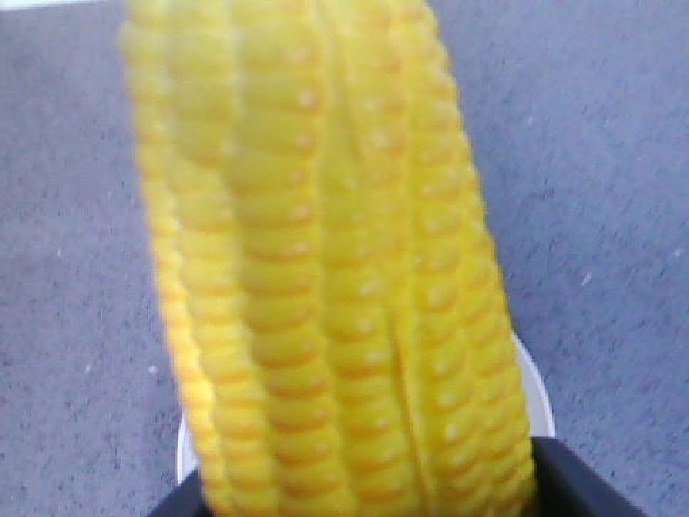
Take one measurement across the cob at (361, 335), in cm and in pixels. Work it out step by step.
Actual span ≈ 4.4 cm
Edge pixels: (176, 369), (505, 309)
Span in pixels = √((505 − 176)² + (369 − 309)²) = 334 px
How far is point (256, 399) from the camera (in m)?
0.09
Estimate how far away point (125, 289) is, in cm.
43.5
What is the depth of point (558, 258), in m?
0.41
